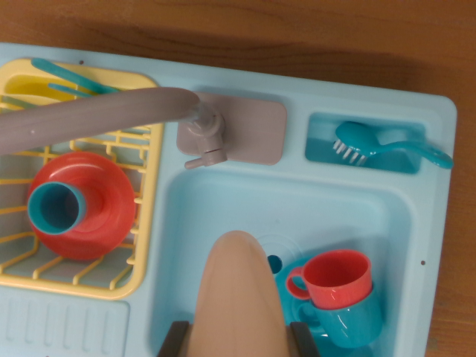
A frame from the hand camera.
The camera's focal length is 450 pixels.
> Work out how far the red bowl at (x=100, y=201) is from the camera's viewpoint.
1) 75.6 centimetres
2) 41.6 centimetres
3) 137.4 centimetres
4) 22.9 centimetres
2
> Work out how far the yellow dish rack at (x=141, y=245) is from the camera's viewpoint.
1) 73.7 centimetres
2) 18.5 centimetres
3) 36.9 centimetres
3
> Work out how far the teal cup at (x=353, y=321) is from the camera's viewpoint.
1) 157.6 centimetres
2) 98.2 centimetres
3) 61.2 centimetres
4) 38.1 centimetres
4
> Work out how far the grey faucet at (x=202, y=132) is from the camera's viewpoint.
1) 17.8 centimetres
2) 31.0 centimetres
2
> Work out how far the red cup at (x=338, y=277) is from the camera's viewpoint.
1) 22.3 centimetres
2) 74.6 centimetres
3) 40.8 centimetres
3
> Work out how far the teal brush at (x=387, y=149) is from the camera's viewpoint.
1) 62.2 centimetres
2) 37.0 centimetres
2
